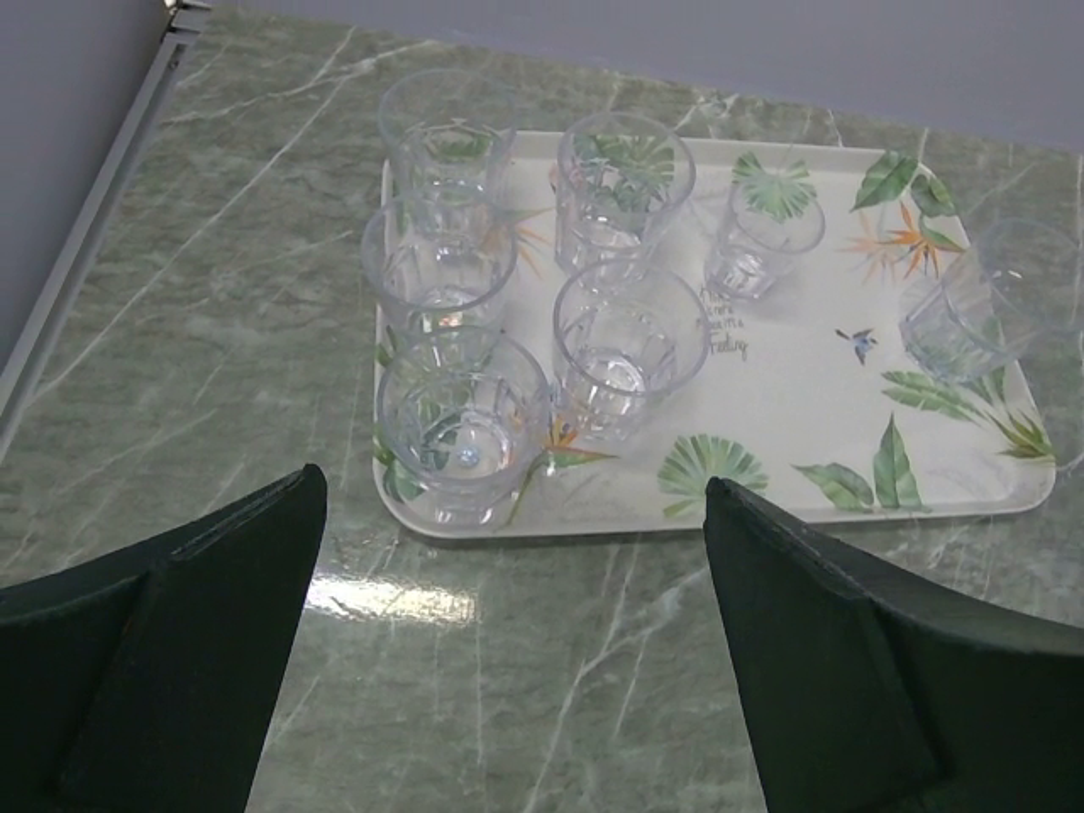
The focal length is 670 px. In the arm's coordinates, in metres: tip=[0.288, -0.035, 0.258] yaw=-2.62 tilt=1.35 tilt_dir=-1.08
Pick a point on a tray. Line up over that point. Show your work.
Tray: at (810, 407)
Going straight down, the gripper lands at: (465, 638)
Offset right in the picture ≈ 0.220 m
Offset up in the picture ≈ 0.155 m
Picture right, in the arm's axes = (cos(yaw), sin(yaw)) = (cos(-2.62), sin(-2.62)) = (-0.867, -0.498)
Picture up, in the arm's axes = (-sin(yaw), cos(yaw)) = (0.498, -0.867)
Move = offset right × picture right + offset up × picture up = 0.220 × (-0.867, -0.498) + 0.155 × (0.498, -0.867) = (-0.114, -0.244) m
Goal = tip + move = (0.288, -0.035) + (-0.114, -0.244) = (0.174, -0.279) m
Length of the move = √((-0.114)² + (-0.244)²) = 0.269 m
Lined up to begin with (within 0.02 m)? 0.269 ≥ 0.02, so no
